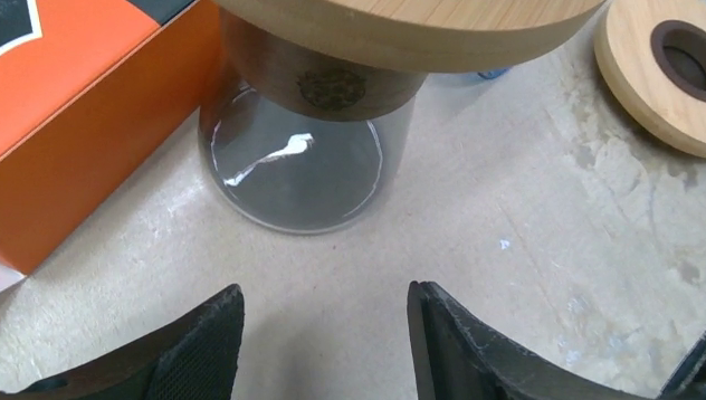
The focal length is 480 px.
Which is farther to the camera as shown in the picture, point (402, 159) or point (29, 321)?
point (402, 159)

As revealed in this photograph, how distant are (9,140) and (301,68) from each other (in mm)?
88

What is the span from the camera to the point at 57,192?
0.17 meters

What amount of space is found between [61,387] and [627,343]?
0.23m

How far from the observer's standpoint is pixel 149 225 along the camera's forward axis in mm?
193

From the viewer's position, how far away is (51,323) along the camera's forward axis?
170 millimetres

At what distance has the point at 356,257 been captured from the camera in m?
0.21

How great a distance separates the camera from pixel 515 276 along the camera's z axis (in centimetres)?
22.2

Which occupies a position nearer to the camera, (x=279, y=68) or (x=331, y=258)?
(x=279, y=68)

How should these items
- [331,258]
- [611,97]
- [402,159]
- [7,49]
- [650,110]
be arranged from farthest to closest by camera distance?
1. [611,97]
2. [650,110]
3. [402,159]
4. [331,258]
5. [7,49]

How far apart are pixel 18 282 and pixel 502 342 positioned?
17.0 centimetres

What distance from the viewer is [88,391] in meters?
0.07

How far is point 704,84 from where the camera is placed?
291 millimetres

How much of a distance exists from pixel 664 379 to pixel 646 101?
0.473ft

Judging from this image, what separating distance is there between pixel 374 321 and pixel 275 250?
0.05m

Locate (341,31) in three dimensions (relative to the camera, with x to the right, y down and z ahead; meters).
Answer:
(-0.002, -0.027, 0.078)

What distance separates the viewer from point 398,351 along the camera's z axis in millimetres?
195

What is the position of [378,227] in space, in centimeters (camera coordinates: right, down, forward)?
(1.1, 1.3, 21.7)

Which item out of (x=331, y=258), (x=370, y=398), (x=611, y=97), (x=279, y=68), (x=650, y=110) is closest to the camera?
(x=279, y=68)

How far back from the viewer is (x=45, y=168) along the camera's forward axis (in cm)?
15.5

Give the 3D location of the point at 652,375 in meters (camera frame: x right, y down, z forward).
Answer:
(0.139, 0.082, 0.217)

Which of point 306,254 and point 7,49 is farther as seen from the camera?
point 306,254

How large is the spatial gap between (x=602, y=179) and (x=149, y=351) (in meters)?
0.25
